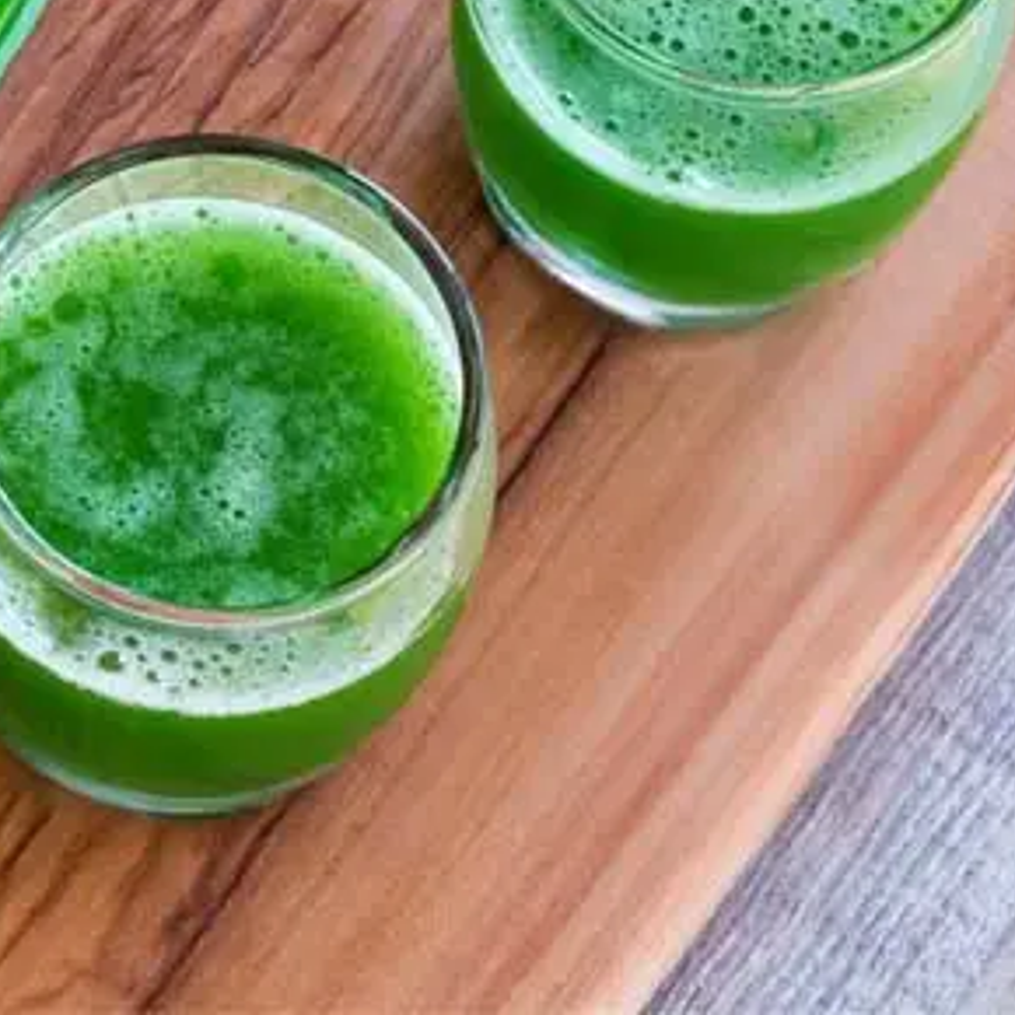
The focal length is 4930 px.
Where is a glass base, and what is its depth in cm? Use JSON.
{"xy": [614, 288], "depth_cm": 69.6}
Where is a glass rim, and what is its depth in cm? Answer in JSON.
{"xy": [323, 176], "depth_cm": 64.7}
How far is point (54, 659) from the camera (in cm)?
62.9
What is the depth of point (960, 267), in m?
0.70
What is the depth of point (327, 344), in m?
0.65
